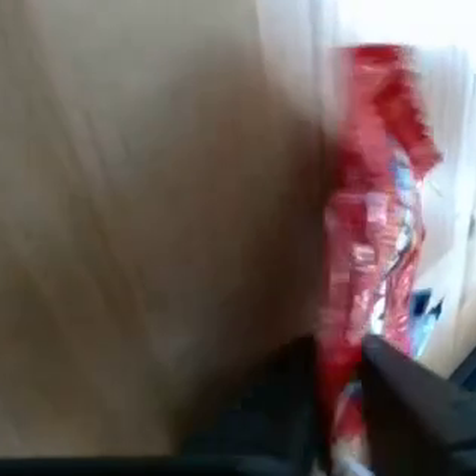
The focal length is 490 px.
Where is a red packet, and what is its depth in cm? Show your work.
Position in the image: (372, 226)
Endpoints: (351, 441), (399, 45)
Span in the image = sqrt((399 - 351)^2 + (441 - 45)^2) = 399 px
Actual span ≈ 8.1 cm
Distance from the camera = focal length * actual span / span in the image = 490 * 8.1 / 399 = 9.9 cm
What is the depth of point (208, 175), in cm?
9.0
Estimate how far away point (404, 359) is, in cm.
9.1
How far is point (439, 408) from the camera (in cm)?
7.1
